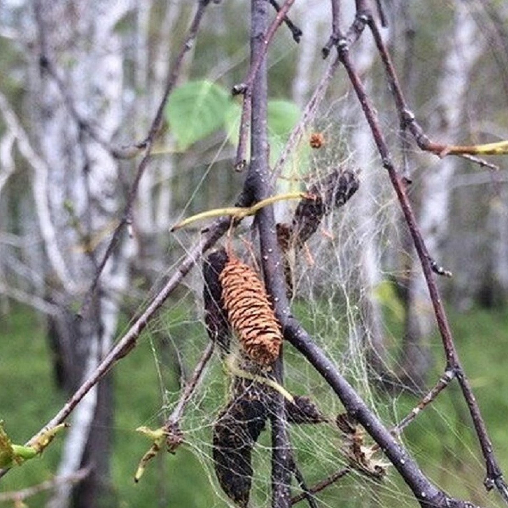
camera-to-thin twig located at (393,431) distance ... 36 cm
measured depth of the pale yellow stem located at (239,210) ... 38 cm
sensor-to-spot at (214,340) distance ... 37 cm
the spot at (303,245) depth estimate ... 40 cm
the spot at (213,339) depth from viewpoint ... 37 cm
